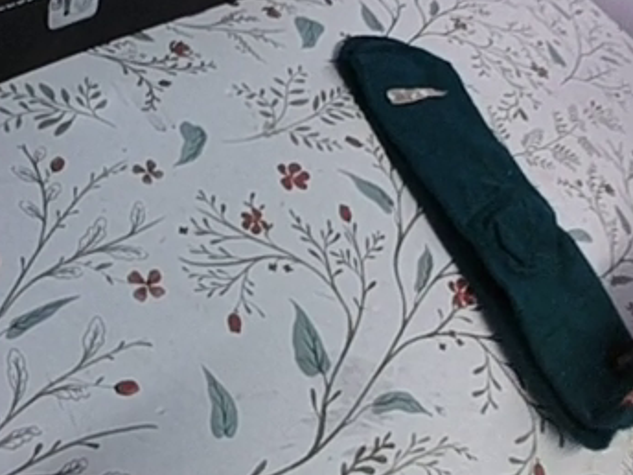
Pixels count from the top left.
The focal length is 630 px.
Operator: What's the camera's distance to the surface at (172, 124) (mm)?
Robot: 277 mm.
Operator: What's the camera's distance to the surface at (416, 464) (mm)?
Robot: 230 mm.
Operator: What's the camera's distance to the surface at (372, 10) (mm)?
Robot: 413 mm.
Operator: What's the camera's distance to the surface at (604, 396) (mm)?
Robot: 275 mm.
